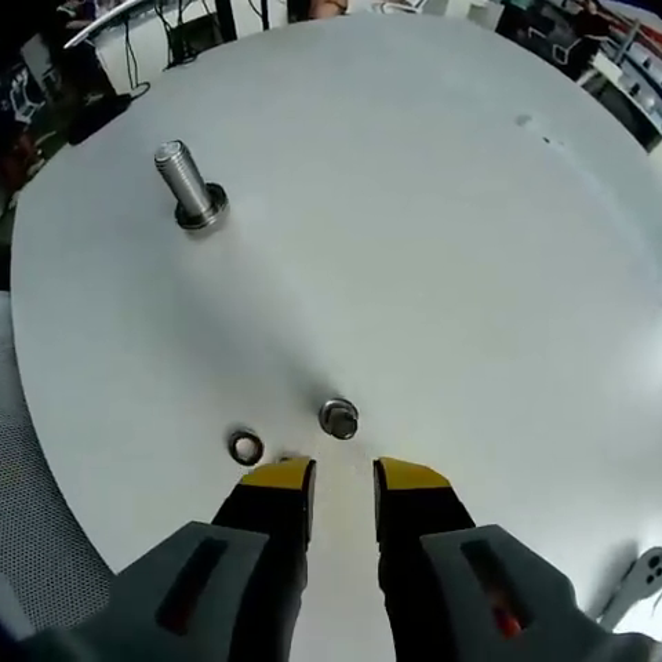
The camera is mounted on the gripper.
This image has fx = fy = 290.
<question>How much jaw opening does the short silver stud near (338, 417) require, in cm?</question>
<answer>1.9 centimeters</answer>
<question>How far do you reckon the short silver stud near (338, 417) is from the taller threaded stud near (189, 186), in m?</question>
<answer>0.142 meters</answer>
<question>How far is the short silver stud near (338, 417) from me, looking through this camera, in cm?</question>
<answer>13.5 centimeters</answer>
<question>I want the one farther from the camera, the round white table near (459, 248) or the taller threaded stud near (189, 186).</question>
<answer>the round white table</answer>
